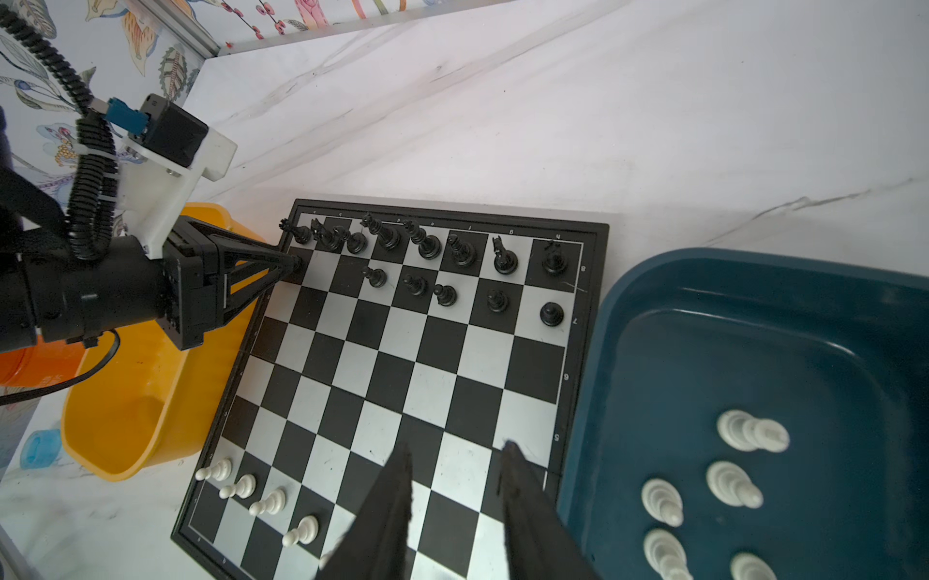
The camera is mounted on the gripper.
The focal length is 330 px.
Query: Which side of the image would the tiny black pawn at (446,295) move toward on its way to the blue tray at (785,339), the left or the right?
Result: right
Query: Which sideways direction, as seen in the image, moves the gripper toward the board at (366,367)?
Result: left
